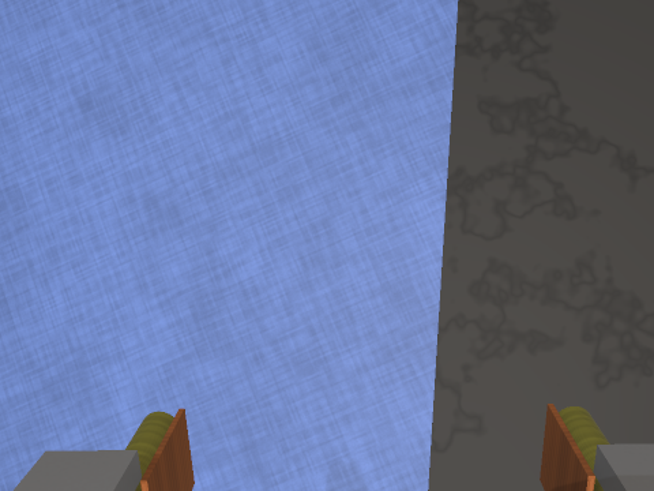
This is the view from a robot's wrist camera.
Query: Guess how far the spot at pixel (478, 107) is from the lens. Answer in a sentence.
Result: The estimated depth of the spot at pixel (478, 107) from the camera is 10 inches.
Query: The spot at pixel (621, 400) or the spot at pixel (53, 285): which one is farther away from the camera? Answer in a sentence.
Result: In terms of distance to the camera, between the spot at pixel (621, 400) and the spot at pixel (53, 285) the larger belongs to the spot at pixel (53, 285).
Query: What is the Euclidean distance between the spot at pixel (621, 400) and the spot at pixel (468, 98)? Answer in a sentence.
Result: Measured in 3D, the distance from the spot at pixel (621, 400) to the spot at pixel (468, 98) is 6 inches.
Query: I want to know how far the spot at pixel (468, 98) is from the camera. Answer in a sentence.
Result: The camera depth at the spot at pixel (468, 98) is 10 inches.
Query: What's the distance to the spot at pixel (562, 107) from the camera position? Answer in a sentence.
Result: The spot at pixel (562, 107) appears at a camera distance of 9 inches.
